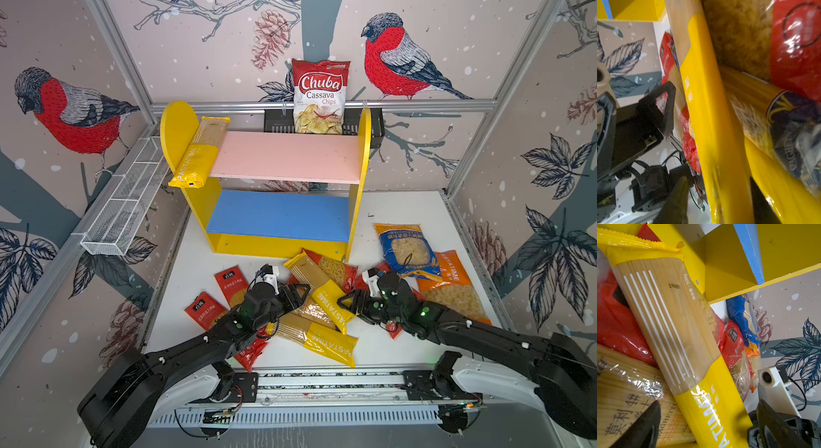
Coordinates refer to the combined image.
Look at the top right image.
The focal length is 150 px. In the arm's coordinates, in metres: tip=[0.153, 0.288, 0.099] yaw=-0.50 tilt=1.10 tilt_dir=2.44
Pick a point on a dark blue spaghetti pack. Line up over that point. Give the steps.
Dark blue spaghetti pack: pixel (793, 128)
Spot straight below the gripper: (775, 156)
Offset right in the image ≈ 0.018 m
Offset up in the image ≈ 0.032 m
Image right, in the arm's axes = (cos(yaw), sin(yaw)) = (cos(-0.50), sin(-0.50)) = (0.878, -0.479)
Image up, in the arm's axes = (-sin(yaw), cos(yaw)) = (0.479, 0.878)
Move = offset right × image right + offset up × image up = 0.018 × (0.878, -0.479) + 0.032 × (0.479, 0.878) = (0.031, 0.019) m
New position = tip + move = (0.153, 0.288) + (0.031, 0.019) = (0.184, 0.307) m
Distance to move = √(0.031² + 0.019²) = 0.036 m
Lined up before moving (within 0.02 m)? 0.036 ≥ 0.02, so no
